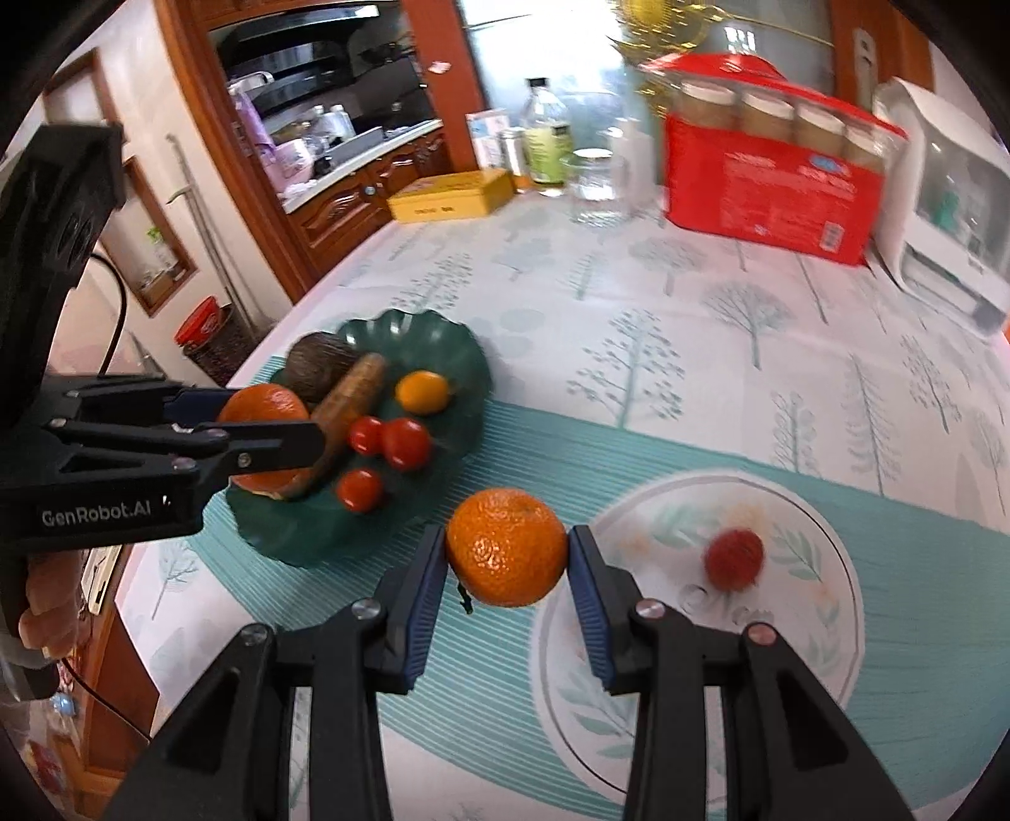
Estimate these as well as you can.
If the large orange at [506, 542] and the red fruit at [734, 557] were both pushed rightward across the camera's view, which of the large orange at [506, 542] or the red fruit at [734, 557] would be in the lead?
The red fruit.
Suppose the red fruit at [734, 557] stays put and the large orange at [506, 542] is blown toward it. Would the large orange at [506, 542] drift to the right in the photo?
Yes.
